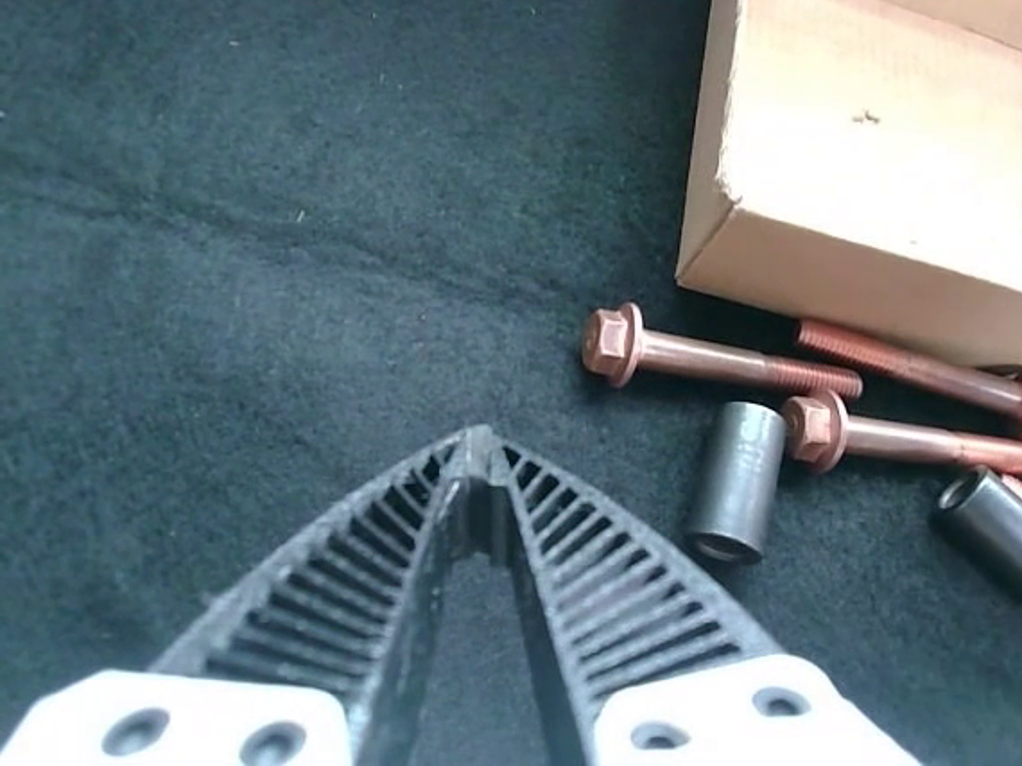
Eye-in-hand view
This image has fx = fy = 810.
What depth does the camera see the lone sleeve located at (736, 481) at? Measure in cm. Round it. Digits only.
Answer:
18
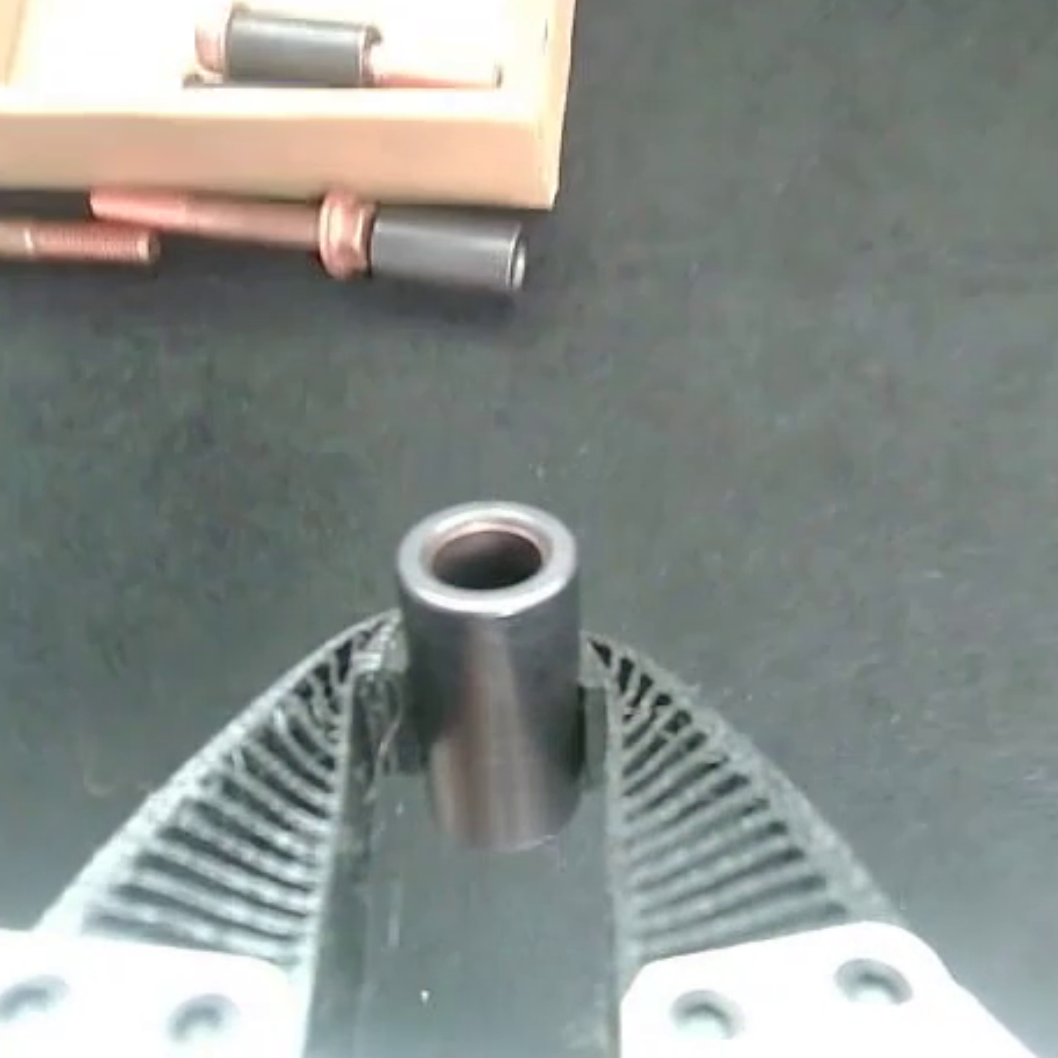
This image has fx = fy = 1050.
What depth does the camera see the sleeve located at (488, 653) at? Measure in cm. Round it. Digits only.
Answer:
11
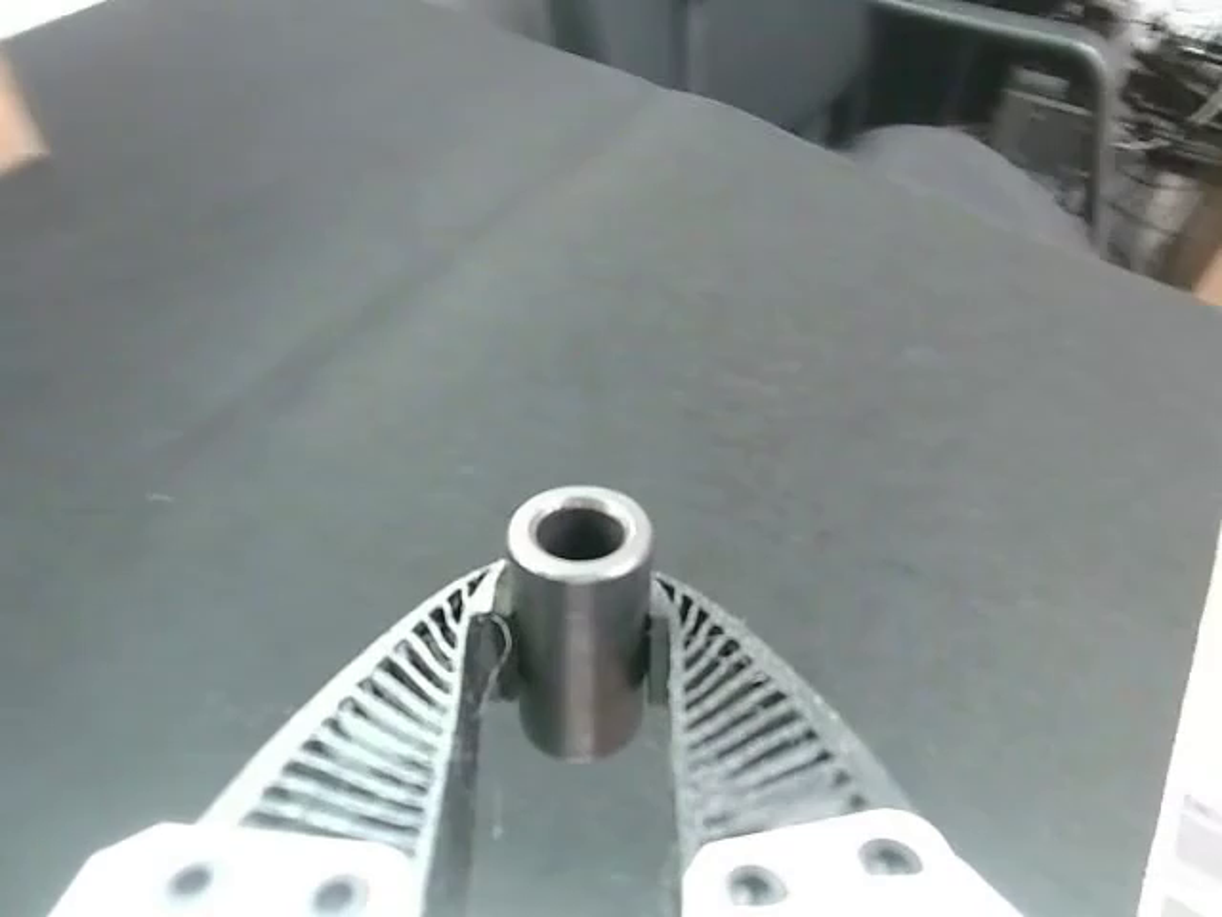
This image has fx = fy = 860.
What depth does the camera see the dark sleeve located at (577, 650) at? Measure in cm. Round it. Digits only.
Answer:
12
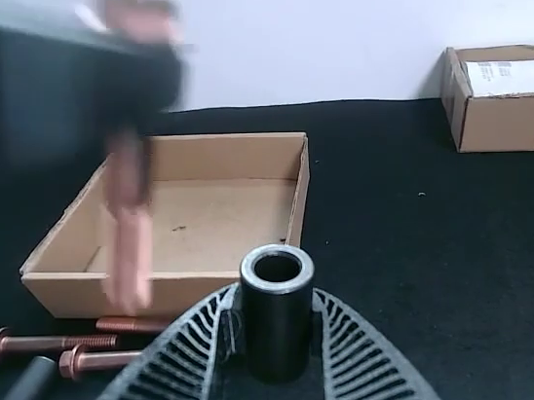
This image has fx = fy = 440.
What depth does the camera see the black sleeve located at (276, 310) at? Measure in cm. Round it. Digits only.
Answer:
11
